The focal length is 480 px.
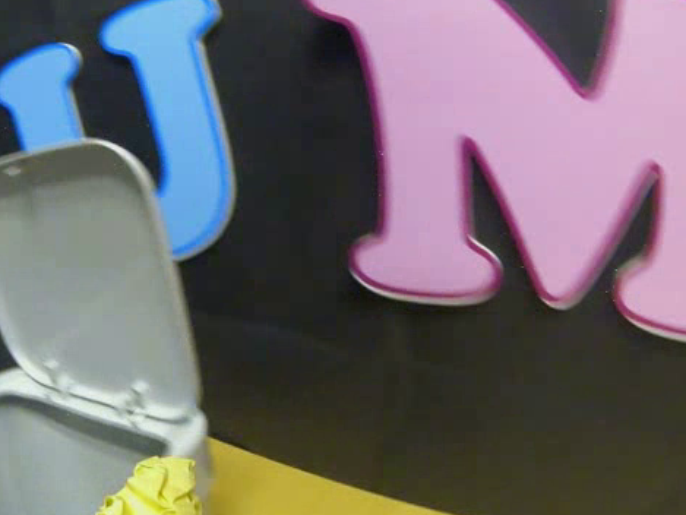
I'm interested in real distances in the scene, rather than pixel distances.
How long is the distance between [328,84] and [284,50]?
4.8 centimetres

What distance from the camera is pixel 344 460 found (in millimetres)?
498

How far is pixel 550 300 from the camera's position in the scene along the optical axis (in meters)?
0.336

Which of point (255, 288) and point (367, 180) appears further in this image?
point (255, 288)

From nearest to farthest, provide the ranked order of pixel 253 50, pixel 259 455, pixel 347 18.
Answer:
1. pixel 347 18
2. pixel 253 50
3. pixel 259 455

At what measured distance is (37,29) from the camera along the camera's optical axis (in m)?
0.417

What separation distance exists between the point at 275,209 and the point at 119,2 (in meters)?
0.292

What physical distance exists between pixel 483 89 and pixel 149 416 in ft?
1.120

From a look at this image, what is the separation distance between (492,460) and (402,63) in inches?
15.44

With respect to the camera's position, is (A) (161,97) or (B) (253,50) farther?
(A) (161,97)

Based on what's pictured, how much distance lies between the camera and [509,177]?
0.320 m

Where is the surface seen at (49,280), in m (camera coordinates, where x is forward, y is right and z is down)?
(0.257, -0.186, 0.012)

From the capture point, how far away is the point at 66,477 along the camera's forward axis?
0.307 metres

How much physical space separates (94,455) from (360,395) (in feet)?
0.860

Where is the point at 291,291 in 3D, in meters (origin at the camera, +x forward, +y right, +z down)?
(0.435, -0.048, 0.036)

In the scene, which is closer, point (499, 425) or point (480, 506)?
point (499, 425)

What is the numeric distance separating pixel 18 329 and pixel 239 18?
0.347 metres

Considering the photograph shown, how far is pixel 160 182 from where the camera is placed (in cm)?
43.9

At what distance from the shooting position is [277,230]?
41.6 centimetres

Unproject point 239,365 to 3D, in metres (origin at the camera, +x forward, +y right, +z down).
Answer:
(0.502, -0.114, 0.136)

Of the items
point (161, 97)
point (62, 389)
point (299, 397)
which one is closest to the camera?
point (62, 389)

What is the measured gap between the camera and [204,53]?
373mm

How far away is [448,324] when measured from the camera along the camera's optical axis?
1.256 ft
